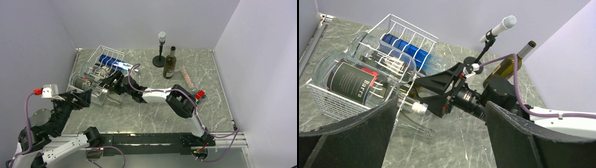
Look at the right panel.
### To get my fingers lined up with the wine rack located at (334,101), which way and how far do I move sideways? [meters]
Just about 0.25 meters to the left.

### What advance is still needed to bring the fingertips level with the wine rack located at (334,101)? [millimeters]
About 99 millimeters along the axis.

